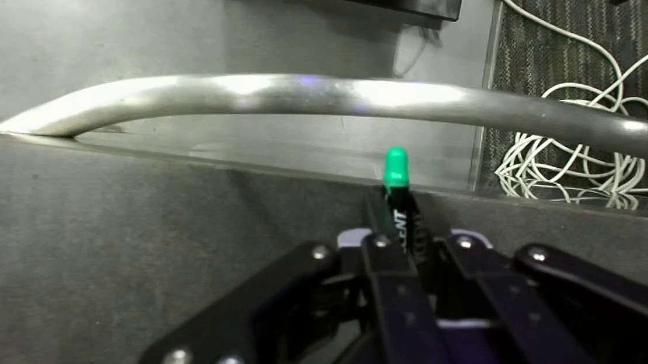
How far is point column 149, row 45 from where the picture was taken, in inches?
38.6 in
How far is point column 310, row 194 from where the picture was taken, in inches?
6.7 in
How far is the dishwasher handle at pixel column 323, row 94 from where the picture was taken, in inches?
9.6 in
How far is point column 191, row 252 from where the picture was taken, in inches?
6.6 in
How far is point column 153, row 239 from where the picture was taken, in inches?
6.6 in
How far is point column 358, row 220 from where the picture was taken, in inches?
6.8 in
